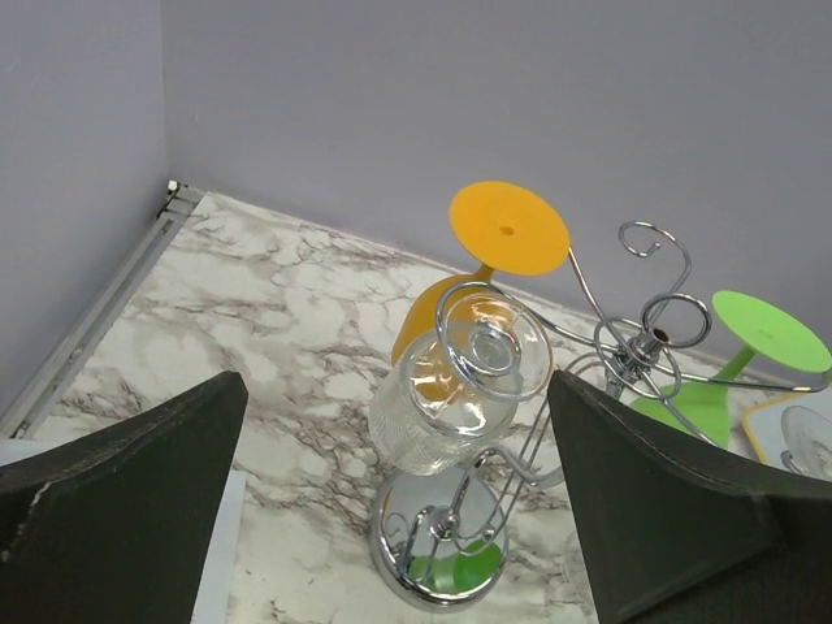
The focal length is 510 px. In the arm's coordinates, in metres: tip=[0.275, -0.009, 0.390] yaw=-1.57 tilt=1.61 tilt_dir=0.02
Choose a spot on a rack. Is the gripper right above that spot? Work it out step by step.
Rack: at (446, 516)
Where the gripper would land: below the picture
Error right in the picture ≈ 0.151 m
Error up in the picture ≈ 0.103 m
Picture right, in the arm's axes = (cos(yaw), sin(yaw)) = (cos(-1.57), sin(-1.57)) = (0.001, -1.000)
Picture up, in the arm's axes = (-sin(yaw), cos(yaw)) = (1.000, 0.001)
Move = error right × picture right + error up × picture up = 0.151 × (0.001, -1.000) + 0.103 × (1.000, 0.001) = (0.103, -0.151) m
Target = tip + move = (0.275, -0.009) + (0.103, -0.151) = (0.378, -0.160) m
Length of the move = √(0.103² + (-0.151)²) = 0.183 m
Lined up (within 0.02 m)? 0.183 ≥ 0.02, so no
